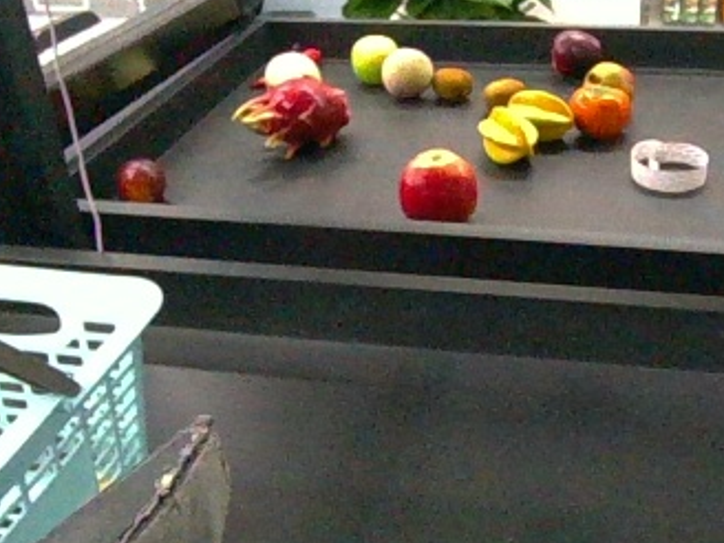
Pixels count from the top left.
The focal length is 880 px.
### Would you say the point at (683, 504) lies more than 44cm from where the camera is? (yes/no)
Yes.

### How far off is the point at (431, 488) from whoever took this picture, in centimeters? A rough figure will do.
Approximately 69cm.

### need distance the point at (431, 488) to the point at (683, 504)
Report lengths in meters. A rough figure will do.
Approximately 0.19m.

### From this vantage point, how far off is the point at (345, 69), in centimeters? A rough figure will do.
Approximately 150cm.

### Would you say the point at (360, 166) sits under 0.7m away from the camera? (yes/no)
No.

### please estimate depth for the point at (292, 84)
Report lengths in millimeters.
Approximately 1224mm.

